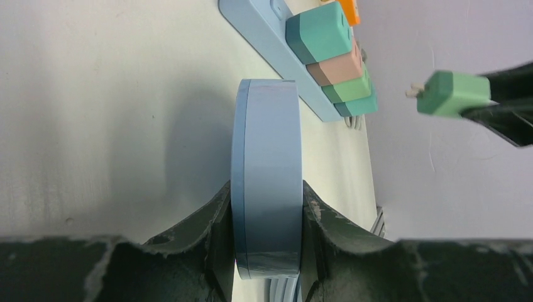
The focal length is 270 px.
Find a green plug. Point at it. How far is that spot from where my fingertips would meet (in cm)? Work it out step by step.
Where the fingertips would meet: at (267, 186), depth ~ 14.9 cm
Green plug: at (454, 91), depth ~ 23.0 cm
Forward = object depth - fingertip depth = 23.0 - 14.9 = 8.1 cm
Right of the fingertips ~ 15.9 cm
Down from the fingertips ~ -7.0 cm
Straight-line distance = sqrt(forward**2 + right**2 + down**2) = sqrt(8.1**2 + 15.9**2 + (-7.0)**2) = 19.2 cm
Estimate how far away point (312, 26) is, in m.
0.214
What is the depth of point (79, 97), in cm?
10.9
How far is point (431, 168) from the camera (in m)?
0.668
